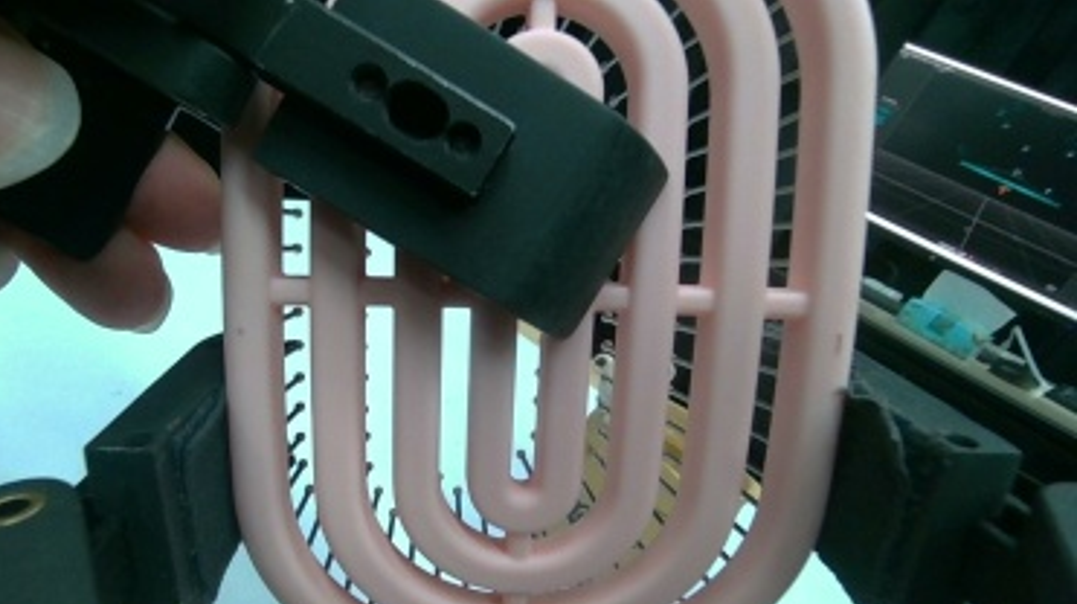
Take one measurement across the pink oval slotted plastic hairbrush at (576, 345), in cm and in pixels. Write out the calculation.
Physical size ≈ 7.5 cm
Opposite edges: (227, 345), (852, 345)
Apparent size = 852 - 227 = 625 px
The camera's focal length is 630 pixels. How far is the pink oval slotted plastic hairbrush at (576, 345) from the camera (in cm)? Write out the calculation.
Depth = focal length * physical size / apparent size = 630 * 7.5 / 625 = 7.6 cm
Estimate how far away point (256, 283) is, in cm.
7.5
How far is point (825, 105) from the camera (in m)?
0.069
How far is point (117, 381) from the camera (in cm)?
28.4
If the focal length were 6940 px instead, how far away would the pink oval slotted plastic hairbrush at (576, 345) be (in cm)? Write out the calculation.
Depth = focal length * physical size / apparent size = 6940 * 7.5 / 625 = 83.3 cm
